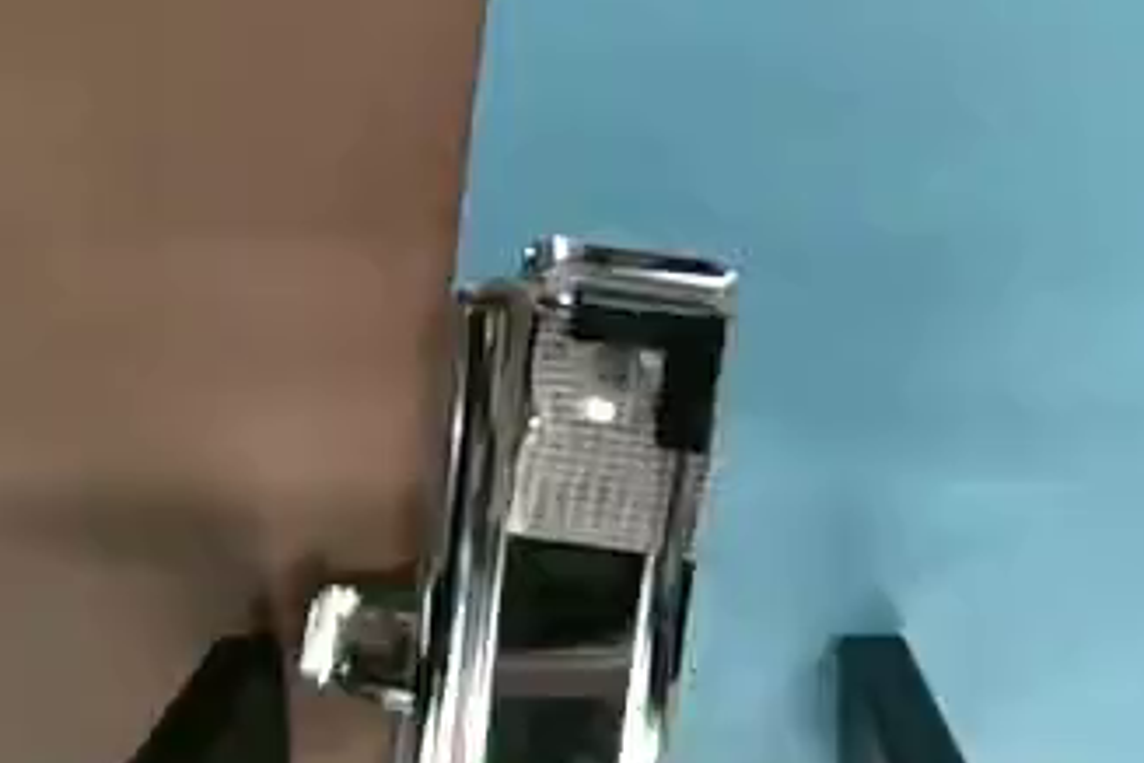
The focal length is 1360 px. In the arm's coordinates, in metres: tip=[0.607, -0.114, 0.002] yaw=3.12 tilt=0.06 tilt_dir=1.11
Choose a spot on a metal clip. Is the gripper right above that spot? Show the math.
Metal clip: pixel (572, 509)
Going straight down, the gripper lands at: (570, 673)
Error right in the picture ≈ 0.001 m
Error up in the picture ≈ 0.025 m
Picture right, in the arm's axes = (cos(yaw), sin(yaw)) = (cos(3.12), sin(3.12)) = (-1.000, 0.022)
Picture up, in the arm's axes = (-sin(yaw), cos(yaw)) = (-0.022, -1.000)
Move = error right * picture right + error up * picture up = 0.001 * (-1.000, 0.022) + 0.025 * (-0.022, -1.000) = (-0.002, -0.025) m
New position = tip + move = (0.607, -0.114) + (-0.002, -0.025) = (0.605, -0.139) m
Distance to move = sqrt((-0.002)^2 + (-0.025)^2) = 0.025 m
Lined up (within 0.02 m)? 0.025 >= 0.02, so no
